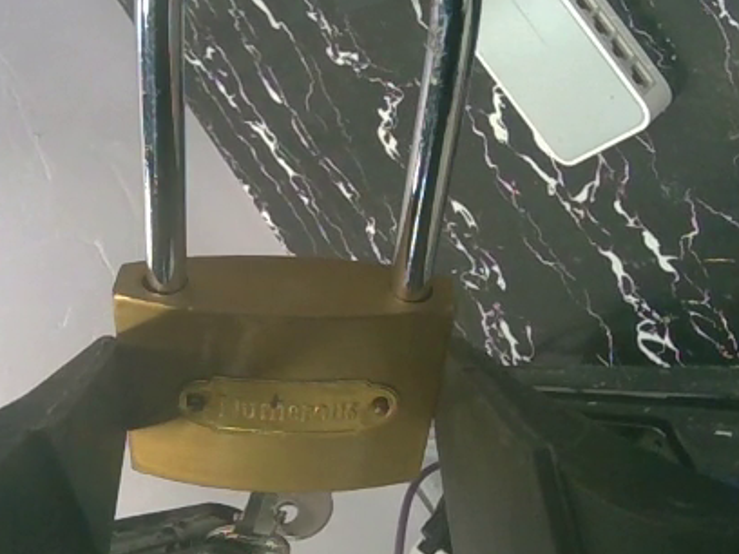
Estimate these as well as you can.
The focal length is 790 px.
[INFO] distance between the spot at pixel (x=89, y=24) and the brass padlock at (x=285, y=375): 75 cm
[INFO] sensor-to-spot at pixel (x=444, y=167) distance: 12 cm
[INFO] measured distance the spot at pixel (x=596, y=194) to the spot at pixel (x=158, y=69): 40 cm
